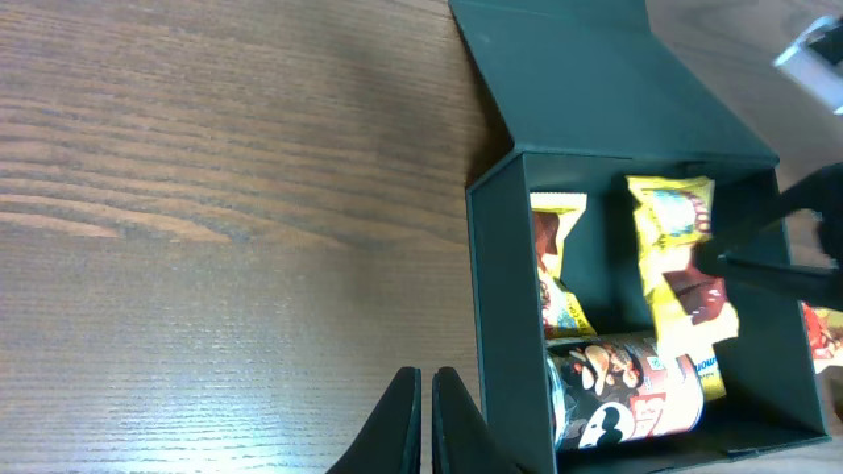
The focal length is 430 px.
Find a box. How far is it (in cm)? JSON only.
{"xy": [613, 116], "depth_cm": 28.2}
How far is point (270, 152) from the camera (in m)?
0.284
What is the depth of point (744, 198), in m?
0.309
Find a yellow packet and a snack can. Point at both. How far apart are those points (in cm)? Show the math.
Yellow packet: at (694, 315), depth ~ 24.3 cm
Snack can: at (627, 396), depth ~ 23.8 cm
Offset across the image ~ 6.1 cm
Depth offset = 24.3 - 23.8 = 0.5 cm
Straight-line distance = sqrt(offset across the image**2 + depth offset**2) = sqrt(6.1**2 + 0.5**2) = 6.1 cm
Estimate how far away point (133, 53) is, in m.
0.272
